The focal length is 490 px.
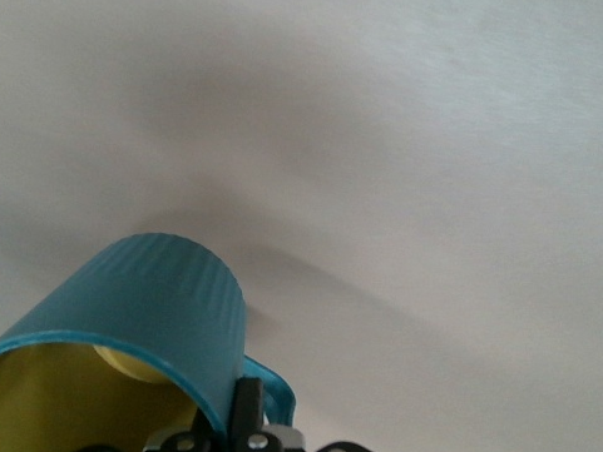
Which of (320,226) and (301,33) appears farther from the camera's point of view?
(320,226)

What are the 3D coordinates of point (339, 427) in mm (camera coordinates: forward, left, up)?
(285, -22, -118)

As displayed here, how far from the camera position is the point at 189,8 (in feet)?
0.709

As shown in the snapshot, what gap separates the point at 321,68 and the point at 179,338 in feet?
0.470

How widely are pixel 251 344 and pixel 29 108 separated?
0.171 meters

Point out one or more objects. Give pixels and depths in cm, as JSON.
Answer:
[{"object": "cup", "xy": [131, 338], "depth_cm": 11.8}]

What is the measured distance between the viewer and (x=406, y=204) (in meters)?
0.239

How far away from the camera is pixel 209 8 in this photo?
8.49 inches

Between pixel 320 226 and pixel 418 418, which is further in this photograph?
pixel 418 418

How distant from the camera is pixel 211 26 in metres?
0.218

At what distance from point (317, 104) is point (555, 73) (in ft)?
0.336

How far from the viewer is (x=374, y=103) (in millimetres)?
224

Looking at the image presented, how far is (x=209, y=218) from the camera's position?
248mm

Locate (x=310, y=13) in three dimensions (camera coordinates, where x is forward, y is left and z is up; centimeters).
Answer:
(21.4, -0.4, 9.4)

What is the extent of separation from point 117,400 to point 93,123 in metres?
0.134

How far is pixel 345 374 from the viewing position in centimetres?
27.2

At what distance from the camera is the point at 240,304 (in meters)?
0.188

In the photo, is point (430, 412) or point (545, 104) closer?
point (545, 104)
